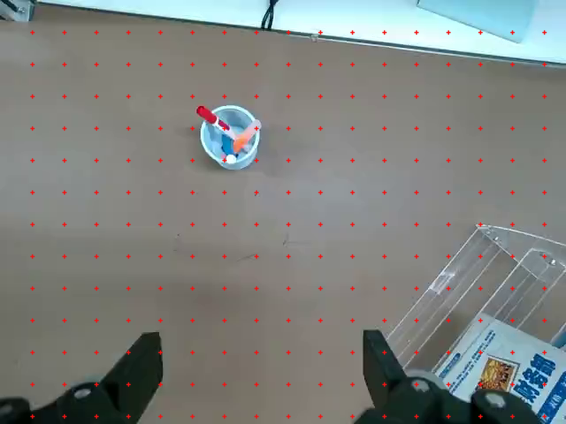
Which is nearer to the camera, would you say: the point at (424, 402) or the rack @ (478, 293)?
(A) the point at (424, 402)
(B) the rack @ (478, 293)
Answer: A
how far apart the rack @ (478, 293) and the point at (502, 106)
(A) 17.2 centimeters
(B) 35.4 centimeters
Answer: B
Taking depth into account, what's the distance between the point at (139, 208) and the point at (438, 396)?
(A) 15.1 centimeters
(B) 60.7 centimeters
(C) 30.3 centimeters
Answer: B
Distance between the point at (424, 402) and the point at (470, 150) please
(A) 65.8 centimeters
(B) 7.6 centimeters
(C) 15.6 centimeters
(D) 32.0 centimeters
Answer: A
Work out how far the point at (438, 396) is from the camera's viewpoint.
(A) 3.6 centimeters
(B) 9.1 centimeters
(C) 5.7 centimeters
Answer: B
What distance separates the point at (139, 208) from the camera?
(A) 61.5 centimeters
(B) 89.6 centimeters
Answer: A
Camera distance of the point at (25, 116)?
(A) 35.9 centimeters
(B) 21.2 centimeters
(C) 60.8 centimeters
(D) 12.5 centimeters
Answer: C
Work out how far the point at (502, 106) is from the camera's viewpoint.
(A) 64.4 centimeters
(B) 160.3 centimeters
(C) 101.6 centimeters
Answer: A
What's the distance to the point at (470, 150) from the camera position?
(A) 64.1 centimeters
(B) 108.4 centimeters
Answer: A
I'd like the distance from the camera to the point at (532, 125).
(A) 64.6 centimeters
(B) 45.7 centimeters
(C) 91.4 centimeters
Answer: A
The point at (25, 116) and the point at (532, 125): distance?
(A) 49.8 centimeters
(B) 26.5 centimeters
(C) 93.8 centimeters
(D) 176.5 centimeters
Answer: C
